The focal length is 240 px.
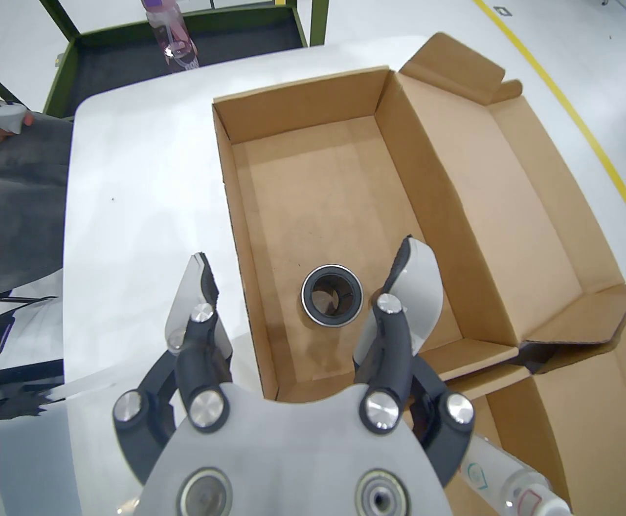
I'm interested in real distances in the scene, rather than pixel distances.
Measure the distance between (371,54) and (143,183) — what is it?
15.38 inches

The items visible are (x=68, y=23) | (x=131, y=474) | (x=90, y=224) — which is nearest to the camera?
(x=131, y=474)

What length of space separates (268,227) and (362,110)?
7.95 inches

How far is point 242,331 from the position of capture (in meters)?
0.251

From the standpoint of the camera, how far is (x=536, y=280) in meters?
0.212

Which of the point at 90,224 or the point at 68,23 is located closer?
the point at 90,224

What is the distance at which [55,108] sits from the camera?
0.518 m

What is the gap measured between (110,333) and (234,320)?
0.140 meters

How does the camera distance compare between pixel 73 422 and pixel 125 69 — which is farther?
pixel 125 69

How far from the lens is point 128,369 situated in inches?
9.53

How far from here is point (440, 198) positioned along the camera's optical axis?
0.766 feet

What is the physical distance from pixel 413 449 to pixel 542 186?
1.373 ft

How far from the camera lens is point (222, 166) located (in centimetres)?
23.4

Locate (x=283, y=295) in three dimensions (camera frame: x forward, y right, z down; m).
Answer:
(0.257, -0.022, 0.050)

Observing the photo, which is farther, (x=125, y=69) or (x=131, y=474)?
(x=125, y=69)

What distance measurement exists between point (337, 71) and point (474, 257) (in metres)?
0.327

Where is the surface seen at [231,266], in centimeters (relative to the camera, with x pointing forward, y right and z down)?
(27.0, -8.4, 1.9)

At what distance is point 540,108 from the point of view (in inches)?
45.00

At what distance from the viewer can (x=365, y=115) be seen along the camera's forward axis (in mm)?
313

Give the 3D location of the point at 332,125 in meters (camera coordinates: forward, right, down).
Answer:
(0.313, 0.039, -0.168)

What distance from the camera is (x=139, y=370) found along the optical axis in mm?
242

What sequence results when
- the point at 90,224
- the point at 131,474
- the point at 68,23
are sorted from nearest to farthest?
1. the point at 131,474
2. the point at 90,224
3. the point at 68,23

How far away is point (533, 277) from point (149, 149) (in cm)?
47.8
